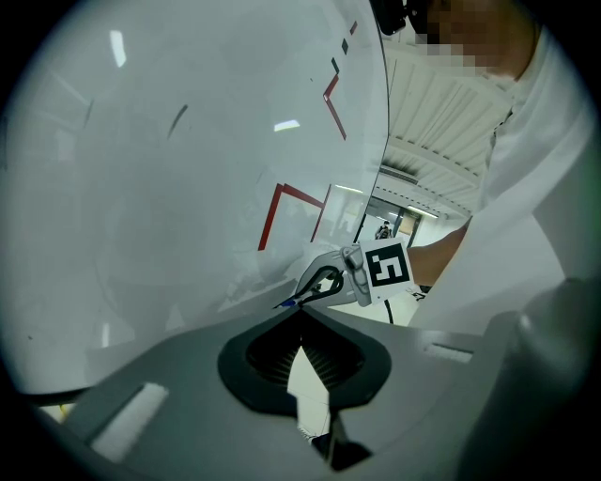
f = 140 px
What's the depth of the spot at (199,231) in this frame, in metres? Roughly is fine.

Roughly 0.10 metres.

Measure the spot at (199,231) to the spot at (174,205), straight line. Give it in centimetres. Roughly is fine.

Roughly 3 centimetres.

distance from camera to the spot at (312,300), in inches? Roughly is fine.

Roughly 9 inches.

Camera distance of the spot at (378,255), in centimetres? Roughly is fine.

Roughly 18 centimetres.

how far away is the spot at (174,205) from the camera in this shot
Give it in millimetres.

Roughly 73 millimetres.

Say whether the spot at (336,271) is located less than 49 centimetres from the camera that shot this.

Yes.

